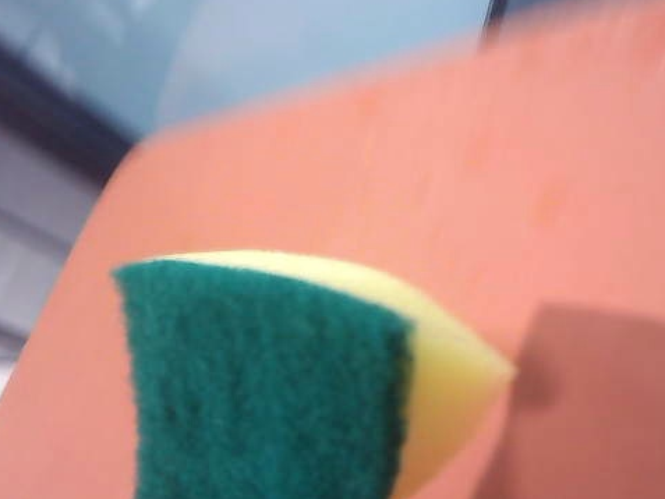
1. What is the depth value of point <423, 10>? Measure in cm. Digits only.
115.8
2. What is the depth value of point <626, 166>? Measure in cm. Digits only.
22.7
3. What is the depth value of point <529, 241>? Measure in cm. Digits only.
23.7
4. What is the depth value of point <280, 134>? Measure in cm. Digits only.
39.1
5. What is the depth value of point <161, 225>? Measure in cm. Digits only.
43.2
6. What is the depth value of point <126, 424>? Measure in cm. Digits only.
34.5
